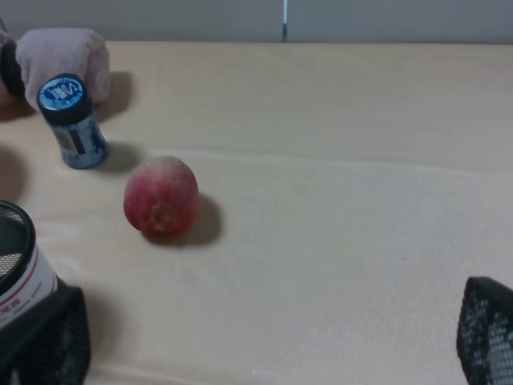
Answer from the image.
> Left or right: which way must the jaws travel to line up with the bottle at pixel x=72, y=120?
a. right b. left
b. left
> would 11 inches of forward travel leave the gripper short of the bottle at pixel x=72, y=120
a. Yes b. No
a. Yes
